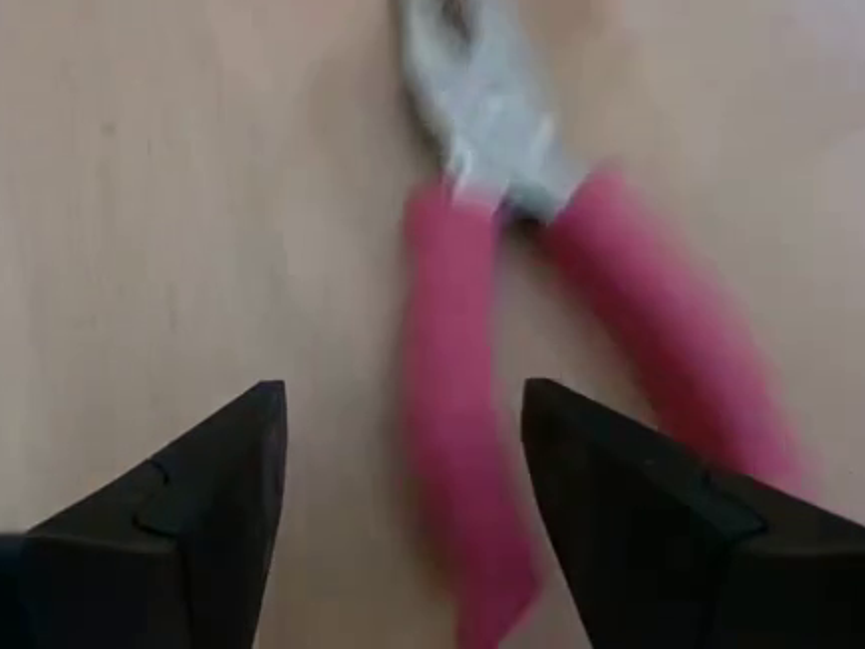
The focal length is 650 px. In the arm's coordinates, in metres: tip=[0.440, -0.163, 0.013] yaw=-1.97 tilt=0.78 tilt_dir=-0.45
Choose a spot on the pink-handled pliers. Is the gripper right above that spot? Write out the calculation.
Pink-handled pliers: at (453, 311)
Where the gripper would land: (401, 412)
Offset right in the image ≈ 0.009 m
Offset up in the image ≈ 0.017 m
Image right, in the arm's axes = (cos(yaw), sin(yaw)) = (cos(-1.97), sin(-1.97)) = (-0.389, -0.921)
Image up, in the arm's axes = (-sin(yaw), cos(yaw)) = (0.921, -0.389)
Move = offset right × image right + offset up × image up = 0.009 × (-0.389, -0.921) + 0.017 × (0.921, -0.389) = (0.012, -0.015) m
New position = tip + move = (0.440, -0.163) + (0.012, -0.015) = (0.452, -0.178) m
Distance to move = √(0.012² + (-0.015)²) = 0.019 m
Lined up (within 0.02 m)? 0.019 < 0.02, so yes
